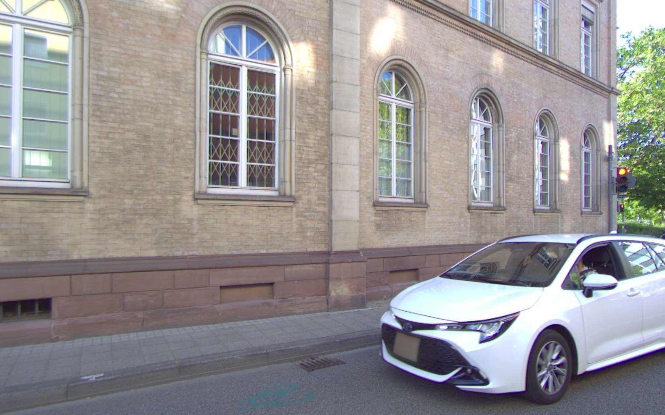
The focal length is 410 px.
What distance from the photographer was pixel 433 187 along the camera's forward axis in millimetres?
8955

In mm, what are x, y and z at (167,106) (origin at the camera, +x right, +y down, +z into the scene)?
(-2300, -1349, 5782)

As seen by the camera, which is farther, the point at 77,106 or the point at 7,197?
the point at 77,106

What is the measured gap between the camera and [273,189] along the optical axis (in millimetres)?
6731

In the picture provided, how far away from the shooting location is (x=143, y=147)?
566 cm

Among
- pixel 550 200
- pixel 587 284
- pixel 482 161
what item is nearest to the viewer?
pixel 587 284

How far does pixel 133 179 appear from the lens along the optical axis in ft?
18.2

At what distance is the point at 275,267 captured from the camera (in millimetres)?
6447

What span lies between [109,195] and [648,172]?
49.1m

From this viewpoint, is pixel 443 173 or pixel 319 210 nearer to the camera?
pixel 319 210

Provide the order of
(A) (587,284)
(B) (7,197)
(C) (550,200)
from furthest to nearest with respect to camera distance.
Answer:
(C) (550,200), (B) (7,197), (A) (587,284)

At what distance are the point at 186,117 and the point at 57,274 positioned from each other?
2.55 m

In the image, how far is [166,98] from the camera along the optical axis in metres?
5.80

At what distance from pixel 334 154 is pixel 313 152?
35 cm

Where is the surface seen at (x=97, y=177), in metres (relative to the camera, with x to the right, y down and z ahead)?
(-3.05, -0.38, 5.37)

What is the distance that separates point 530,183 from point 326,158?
723 centimetres

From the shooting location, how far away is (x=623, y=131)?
3256 cm

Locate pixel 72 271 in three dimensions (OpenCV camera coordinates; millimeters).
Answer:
(-3220, 772, 5129)

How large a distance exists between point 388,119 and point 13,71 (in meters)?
6.12

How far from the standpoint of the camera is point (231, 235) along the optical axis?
6.19 m

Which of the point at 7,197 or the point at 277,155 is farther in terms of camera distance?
the point at 277,155

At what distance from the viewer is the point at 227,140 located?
649 cm

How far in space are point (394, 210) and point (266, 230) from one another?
115 inches
